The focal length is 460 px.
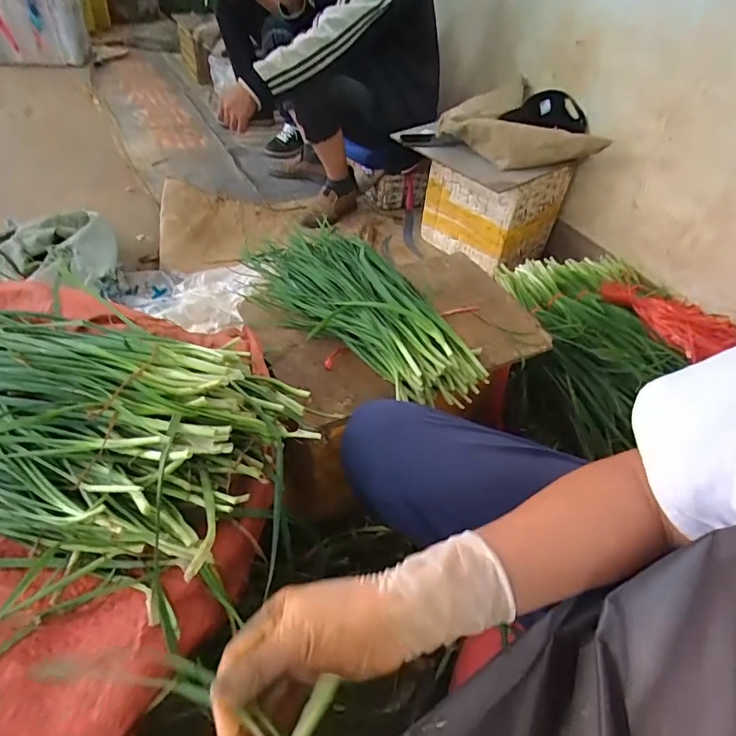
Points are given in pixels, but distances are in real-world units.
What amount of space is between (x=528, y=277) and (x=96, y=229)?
1.08 meters

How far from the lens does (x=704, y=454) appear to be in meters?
0.28

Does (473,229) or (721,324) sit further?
(473,229)

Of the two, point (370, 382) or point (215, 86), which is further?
point (215, 86)

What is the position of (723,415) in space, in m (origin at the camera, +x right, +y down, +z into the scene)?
(0.215, 0.029, 0.281)

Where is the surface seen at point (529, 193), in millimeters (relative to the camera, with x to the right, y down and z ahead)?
(465, -502, 1337)

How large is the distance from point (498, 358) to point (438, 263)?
0.884 ft

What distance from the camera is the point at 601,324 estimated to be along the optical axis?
100.7cm

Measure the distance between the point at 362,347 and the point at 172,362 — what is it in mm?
296

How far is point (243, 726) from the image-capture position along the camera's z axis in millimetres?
270

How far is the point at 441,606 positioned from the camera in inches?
11.94

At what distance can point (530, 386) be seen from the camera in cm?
95.7

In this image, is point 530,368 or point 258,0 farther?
point 258,0

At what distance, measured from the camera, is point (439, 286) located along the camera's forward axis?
36.08 inches

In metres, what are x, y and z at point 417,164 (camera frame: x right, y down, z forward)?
(0.154, -0.637, 1.454)

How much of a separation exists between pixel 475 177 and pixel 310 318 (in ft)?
2.73

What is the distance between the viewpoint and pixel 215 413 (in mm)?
462

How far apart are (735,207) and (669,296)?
0.805 ft

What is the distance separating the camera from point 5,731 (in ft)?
1.11

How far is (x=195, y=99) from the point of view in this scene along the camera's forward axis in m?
2.22

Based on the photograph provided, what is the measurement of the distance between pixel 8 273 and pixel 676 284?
5.777 feet

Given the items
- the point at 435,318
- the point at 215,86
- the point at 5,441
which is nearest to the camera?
the point at 5,441

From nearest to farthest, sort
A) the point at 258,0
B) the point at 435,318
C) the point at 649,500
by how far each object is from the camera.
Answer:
the point at 649,500
the point at 435,318
the point at 258,0
